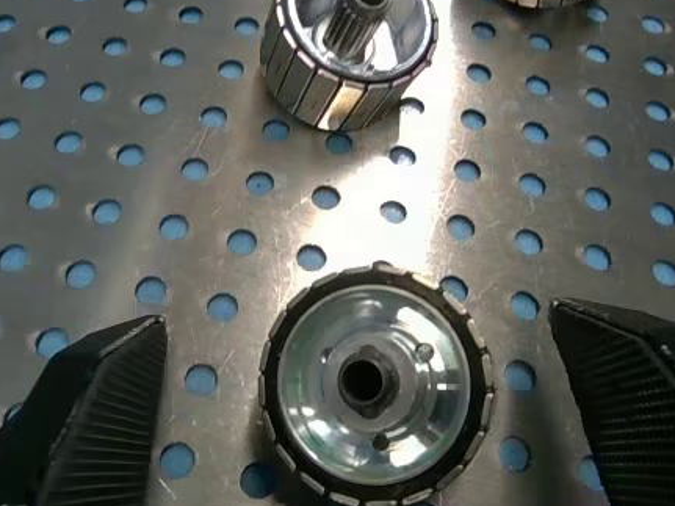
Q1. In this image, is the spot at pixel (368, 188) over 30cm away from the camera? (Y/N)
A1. N

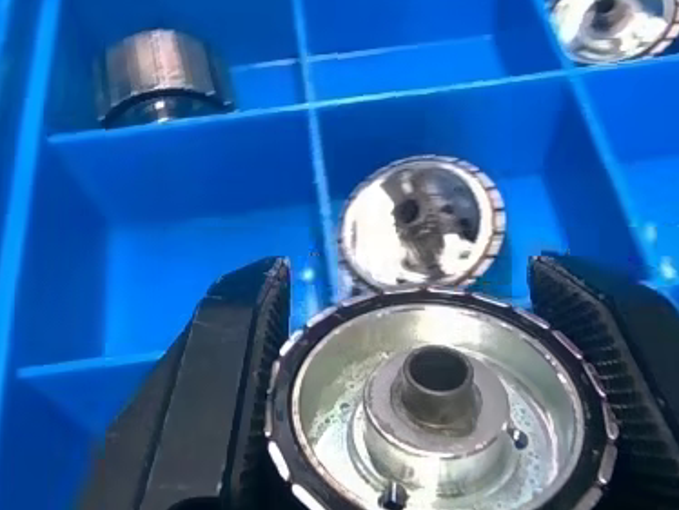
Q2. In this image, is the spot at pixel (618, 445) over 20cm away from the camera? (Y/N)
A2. N

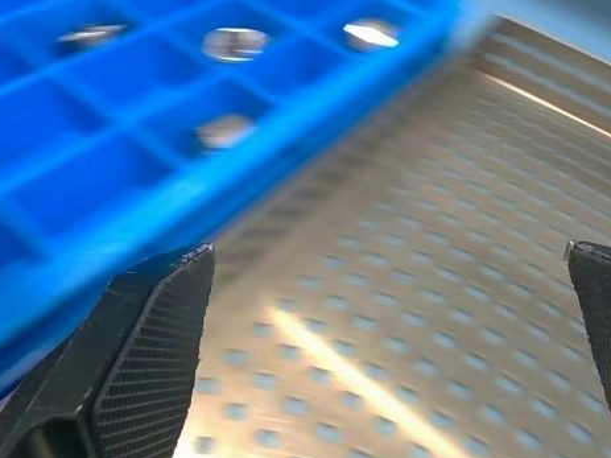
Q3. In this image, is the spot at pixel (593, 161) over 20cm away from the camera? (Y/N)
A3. Y

